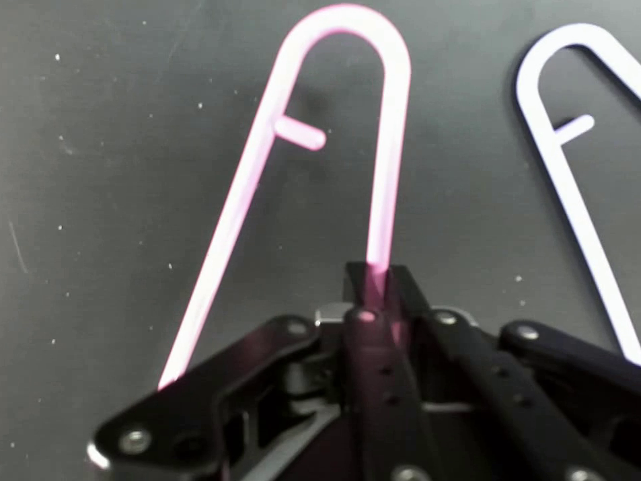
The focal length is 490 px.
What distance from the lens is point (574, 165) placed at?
0.695ft

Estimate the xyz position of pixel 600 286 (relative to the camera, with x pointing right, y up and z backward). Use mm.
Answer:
(126, -21, -232)

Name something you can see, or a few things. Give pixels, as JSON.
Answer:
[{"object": "purple hanger", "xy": [571, 200]}]

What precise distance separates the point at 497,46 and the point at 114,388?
0.229 metres

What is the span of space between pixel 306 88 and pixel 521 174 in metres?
0.097

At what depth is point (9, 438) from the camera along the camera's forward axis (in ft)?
0.803

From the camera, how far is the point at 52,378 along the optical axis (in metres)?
0.233

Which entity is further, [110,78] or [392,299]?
[110,78]

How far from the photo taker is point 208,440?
0.085 m

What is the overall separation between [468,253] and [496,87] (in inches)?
2.79

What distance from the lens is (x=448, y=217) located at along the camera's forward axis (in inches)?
8.55

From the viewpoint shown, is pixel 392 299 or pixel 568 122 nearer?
pixel 392 299

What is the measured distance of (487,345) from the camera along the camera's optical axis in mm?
113

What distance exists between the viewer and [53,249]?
0.210 m

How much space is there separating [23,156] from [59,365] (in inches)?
4.02

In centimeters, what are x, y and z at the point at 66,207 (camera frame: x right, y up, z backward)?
(-10.8, 1.4, -20.3)

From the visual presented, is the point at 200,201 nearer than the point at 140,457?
No

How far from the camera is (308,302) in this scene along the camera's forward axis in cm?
22.8
